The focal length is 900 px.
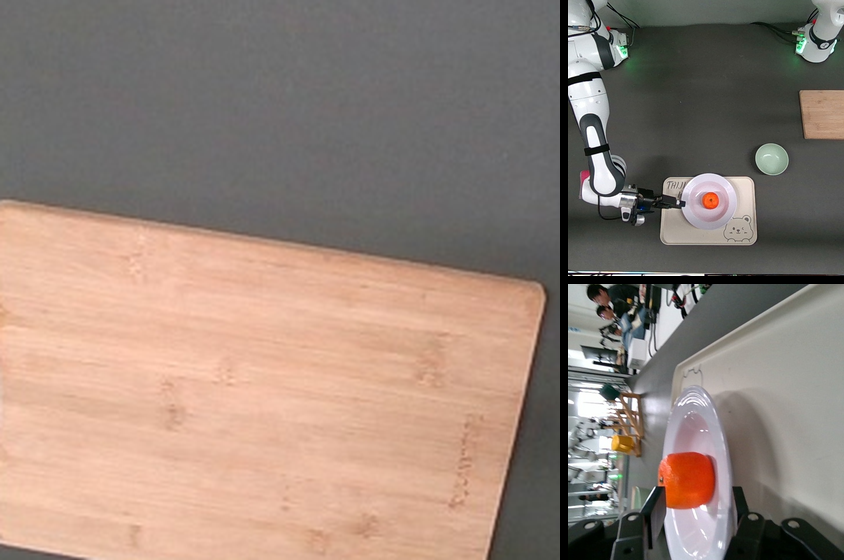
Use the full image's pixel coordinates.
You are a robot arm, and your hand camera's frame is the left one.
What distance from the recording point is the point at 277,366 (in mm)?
547

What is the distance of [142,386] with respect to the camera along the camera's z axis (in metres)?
0.57

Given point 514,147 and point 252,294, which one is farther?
point 252,294

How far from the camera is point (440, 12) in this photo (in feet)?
1.59

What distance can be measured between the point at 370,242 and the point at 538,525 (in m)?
0.22

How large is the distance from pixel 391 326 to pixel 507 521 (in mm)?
159

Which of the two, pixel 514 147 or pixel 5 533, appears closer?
pixel 514 147

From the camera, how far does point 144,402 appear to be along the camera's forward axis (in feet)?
1.87

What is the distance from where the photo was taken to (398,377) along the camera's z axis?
0.54 meters

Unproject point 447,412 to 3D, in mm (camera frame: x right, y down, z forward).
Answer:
(102, 81, 538)

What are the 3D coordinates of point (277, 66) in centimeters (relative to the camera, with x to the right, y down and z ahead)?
(0.0, -11.7, 50.8)

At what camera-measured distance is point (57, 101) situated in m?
0.53

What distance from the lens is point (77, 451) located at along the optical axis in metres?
0.59

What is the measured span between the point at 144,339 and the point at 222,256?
2.89 inches

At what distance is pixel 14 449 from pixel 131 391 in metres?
0.09

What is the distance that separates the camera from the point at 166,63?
0.52 meters

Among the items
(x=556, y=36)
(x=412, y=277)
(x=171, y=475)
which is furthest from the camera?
(x=171, y=475)
